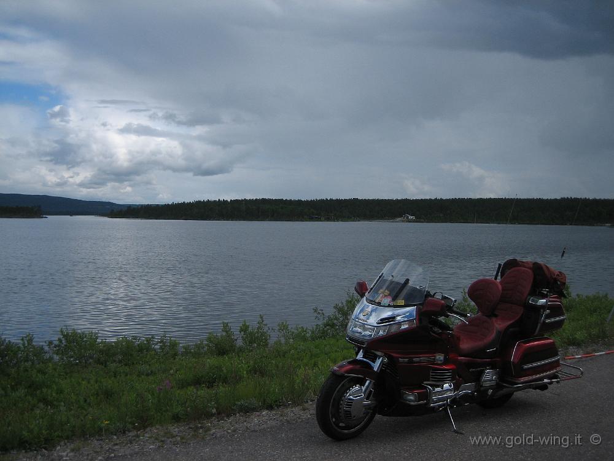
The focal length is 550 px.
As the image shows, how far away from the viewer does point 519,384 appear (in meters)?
6.46

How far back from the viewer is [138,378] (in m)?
9.66

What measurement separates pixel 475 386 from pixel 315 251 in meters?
50.3

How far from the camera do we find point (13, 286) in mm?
29047

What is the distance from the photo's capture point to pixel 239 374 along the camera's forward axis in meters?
8.73

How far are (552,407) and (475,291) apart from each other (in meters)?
1.68

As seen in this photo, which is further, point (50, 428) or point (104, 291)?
point (104, 291)

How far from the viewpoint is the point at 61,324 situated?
18.9 meters

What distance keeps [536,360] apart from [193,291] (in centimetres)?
2286

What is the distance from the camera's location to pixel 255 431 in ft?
19.0

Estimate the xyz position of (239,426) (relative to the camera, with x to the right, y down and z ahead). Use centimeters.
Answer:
(-74, 214, 599)

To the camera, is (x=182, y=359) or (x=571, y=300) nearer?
(x=182, y=359)

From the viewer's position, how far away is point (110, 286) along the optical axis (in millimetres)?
29828

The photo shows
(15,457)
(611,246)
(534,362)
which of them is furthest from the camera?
(611,246)

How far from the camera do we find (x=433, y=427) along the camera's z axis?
19.5ft

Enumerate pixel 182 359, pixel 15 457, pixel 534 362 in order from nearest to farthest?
pixel 15 457 < pixel 534 362 < pixel 182 359

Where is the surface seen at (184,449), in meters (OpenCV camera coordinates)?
(-1.19, 2.12, 5.31)

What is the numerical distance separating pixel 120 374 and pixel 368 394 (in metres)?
6.71

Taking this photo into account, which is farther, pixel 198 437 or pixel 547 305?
pixel 547 305

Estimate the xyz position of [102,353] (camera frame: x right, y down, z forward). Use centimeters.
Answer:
(-451, 271, 1211)

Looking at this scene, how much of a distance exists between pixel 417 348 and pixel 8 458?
408 centimetres

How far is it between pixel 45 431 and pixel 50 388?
3.36 metres

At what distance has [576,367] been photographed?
8094 millimetres
